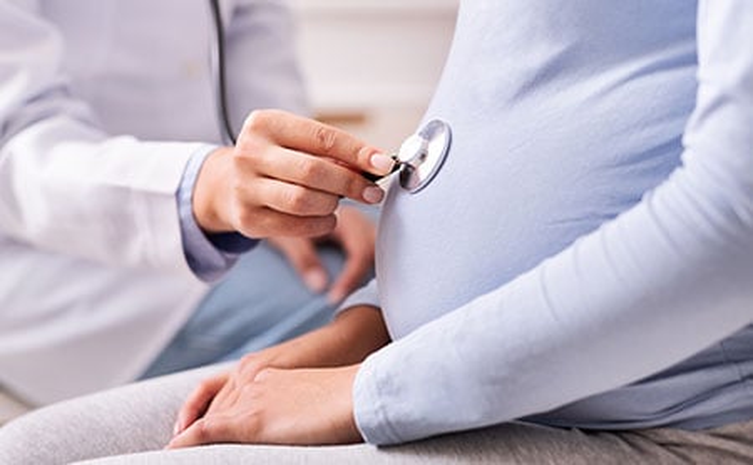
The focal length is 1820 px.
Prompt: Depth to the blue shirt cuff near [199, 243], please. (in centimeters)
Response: 126.9cm

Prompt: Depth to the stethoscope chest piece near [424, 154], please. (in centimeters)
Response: 105.6cm

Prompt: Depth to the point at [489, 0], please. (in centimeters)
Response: 103.9cm

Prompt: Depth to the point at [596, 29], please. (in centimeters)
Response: 98.6cm

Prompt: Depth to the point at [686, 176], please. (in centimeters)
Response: 90.7cm

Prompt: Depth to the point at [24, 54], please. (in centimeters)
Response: 138.7cm

